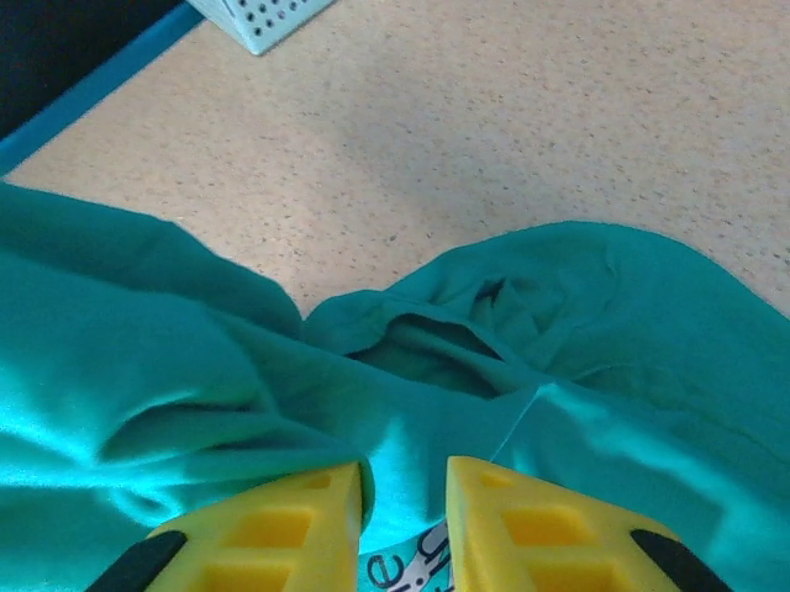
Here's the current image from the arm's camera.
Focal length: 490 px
Moving forward 30 cm along where it's aimed, does the hand stay short of the cloth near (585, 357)?
Answer: No
left or right of the gripper, the cloth?
Answer: From the hand's current position, the cloth is to the right.
